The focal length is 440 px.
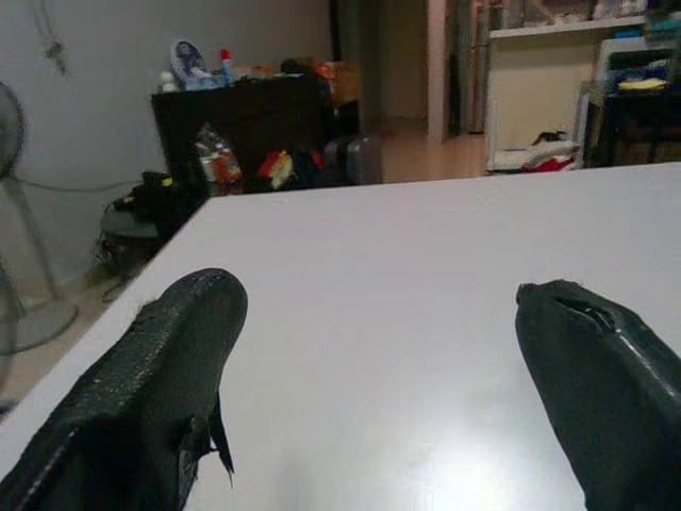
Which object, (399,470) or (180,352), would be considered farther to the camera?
(399,470)

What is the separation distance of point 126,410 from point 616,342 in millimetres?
76

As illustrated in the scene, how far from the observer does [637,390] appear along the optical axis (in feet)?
0.216

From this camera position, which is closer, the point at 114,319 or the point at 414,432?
the point at 414,432

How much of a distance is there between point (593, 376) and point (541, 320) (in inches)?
0.73

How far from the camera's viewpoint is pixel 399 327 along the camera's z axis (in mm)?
372

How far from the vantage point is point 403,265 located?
0.466m

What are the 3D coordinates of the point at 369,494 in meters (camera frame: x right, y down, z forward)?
(0.013, 0.131, 0.235)

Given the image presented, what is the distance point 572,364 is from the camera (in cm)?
7.8

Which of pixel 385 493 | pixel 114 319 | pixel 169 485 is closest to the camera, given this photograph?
pixel 169 485

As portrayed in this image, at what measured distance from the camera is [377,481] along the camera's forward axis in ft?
0.795

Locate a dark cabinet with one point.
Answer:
(246, 118)

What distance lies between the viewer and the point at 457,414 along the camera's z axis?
27.8cm

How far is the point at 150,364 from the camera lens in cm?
6.4

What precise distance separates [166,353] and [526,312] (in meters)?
0.076

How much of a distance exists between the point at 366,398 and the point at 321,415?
3.3 centimetres

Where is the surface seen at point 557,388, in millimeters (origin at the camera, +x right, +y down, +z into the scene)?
(42, 26, 85)

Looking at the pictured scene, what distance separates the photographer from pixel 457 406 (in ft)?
0.933
